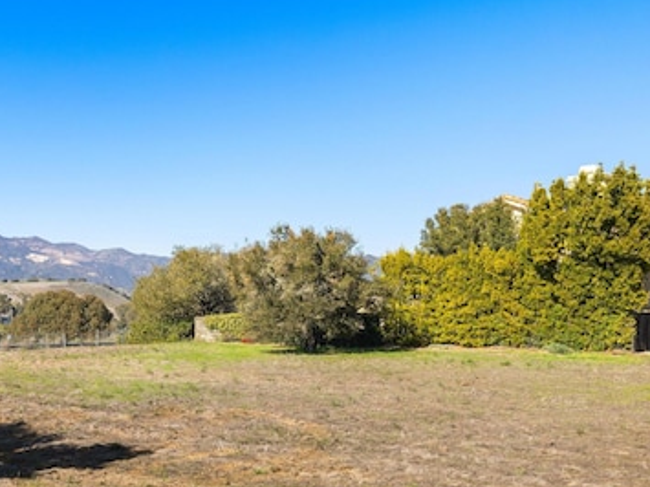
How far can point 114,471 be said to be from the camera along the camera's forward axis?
10816 millimetres

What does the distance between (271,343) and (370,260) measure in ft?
26.2

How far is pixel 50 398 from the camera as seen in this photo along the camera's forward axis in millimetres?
18833

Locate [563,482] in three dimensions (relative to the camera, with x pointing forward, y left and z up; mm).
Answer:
(10187, -3623, -3661)

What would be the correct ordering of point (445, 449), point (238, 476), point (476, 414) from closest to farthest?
1. point (238, 476)
2. point (445, 449)
3. point (476, 414)

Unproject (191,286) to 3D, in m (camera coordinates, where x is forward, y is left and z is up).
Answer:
(52.56, 10.74, -3.49)

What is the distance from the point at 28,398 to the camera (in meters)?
18.8

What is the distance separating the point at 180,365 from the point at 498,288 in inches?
721

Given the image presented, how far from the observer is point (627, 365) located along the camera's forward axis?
28.5 meters

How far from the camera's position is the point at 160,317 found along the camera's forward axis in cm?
5118

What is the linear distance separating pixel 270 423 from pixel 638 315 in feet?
91.7

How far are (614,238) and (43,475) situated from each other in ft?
100

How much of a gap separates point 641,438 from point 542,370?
43.5ft

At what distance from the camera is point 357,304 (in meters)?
35.2

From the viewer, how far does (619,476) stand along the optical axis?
10.5 metres

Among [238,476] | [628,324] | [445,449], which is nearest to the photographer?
[238,476]

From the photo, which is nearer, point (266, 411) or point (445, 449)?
point (445, 449)

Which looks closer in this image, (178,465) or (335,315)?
(178,465)

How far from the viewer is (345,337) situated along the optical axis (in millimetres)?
38461

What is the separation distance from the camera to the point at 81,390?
67.1 ft

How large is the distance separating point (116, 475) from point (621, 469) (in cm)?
829

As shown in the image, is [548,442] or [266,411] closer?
[548,442]

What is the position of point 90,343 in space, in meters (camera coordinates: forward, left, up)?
(48.43, 17.45, -7.46)
